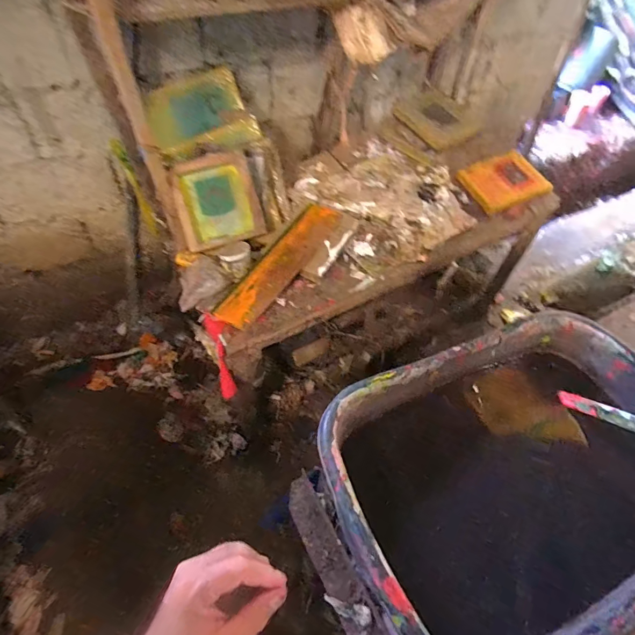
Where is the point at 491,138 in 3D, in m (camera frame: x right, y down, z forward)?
(0.983, -1.010, 2.302)

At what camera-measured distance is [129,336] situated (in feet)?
6.098

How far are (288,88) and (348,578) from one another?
1.723 meters

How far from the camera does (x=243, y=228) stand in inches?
54.22

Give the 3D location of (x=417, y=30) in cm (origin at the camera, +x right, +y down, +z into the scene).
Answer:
(35.0, -100.2, 142.7)

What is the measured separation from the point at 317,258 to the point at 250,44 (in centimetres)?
88.0

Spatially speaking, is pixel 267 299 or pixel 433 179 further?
pixel 433 179

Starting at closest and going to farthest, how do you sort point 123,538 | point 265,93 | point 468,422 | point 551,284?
point 468,422 → point 123,538 → point 265,93 → point 551,284

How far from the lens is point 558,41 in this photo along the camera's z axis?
6.802ft

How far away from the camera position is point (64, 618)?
1309mm

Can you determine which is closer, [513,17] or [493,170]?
[493,170]

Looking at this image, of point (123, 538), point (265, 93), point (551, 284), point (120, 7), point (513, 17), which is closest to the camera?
point (120, 7)

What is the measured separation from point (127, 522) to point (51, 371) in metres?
0.849

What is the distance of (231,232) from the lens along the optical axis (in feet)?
4.506

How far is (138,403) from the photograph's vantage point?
1.741 meters

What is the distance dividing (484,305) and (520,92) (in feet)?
3.835

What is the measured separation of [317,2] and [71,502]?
192.2 centimetres

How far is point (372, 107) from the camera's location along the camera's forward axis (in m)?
1.807

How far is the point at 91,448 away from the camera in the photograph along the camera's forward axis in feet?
5.446

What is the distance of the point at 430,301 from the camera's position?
1922 mm

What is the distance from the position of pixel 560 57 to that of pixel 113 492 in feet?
9.764

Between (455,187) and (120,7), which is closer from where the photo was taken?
(120,7)

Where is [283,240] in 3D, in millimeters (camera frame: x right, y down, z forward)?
(-104, -235, 1247)
